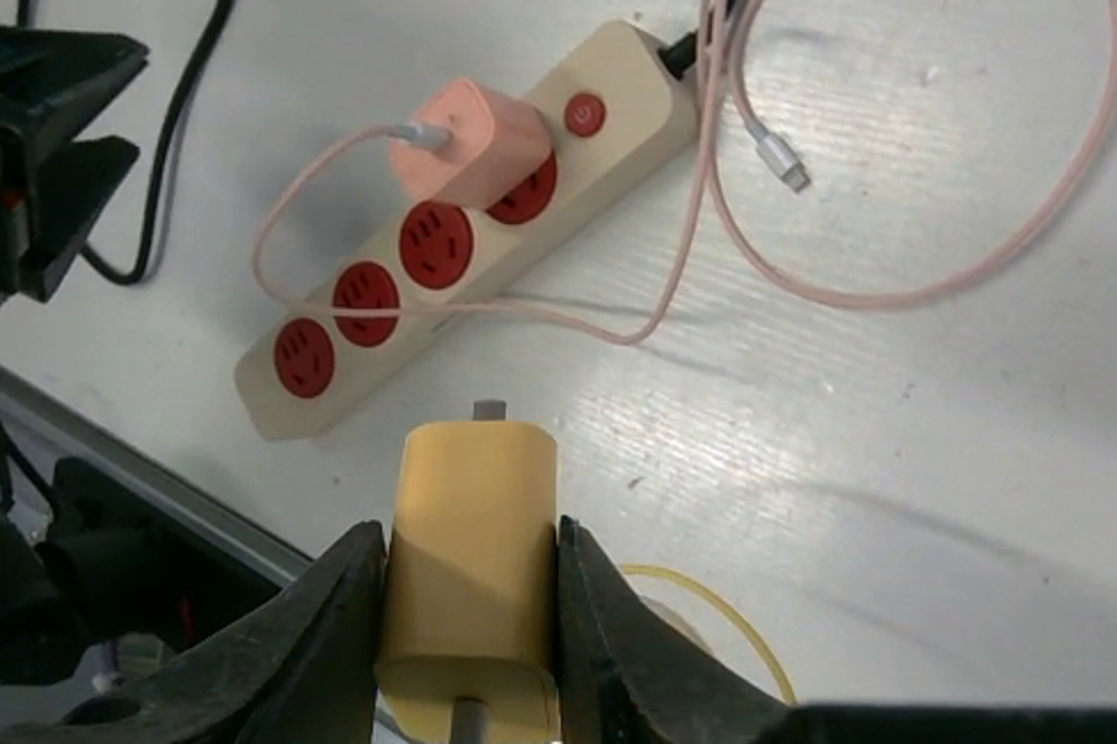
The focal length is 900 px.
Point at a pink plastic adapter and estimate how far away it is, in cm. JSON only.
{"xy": [465, 138], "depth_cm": 30.1}
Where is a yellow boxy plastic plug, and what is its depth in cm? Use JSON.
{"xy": [472, 497], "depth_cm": 14.2}
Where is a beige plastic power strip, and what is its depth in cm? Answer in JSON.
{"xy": [399, 275], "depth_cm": 38.0}
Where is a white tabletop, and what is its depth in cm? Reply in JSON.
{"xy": [941, 486], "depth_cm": 30.4}
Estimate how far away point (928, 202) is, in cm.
29.6
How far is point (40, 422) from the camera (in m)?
0.58
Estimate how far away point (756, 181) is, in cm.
32.5
